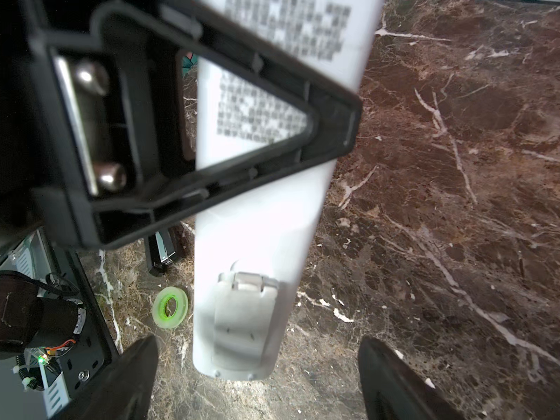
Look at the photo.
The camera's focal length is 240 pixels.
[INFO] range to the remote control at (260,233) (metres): 0.088
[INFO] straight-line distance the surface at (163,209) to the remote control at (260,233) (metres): 0.036
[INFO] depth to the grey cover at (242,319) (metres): 0.103
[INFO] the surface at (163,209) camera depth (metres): 0.065
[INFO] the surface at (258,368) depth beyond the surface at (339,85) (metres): 0.054
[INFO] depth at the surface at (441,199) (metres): 0.285
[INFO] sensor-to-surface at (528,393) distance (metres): 0.208
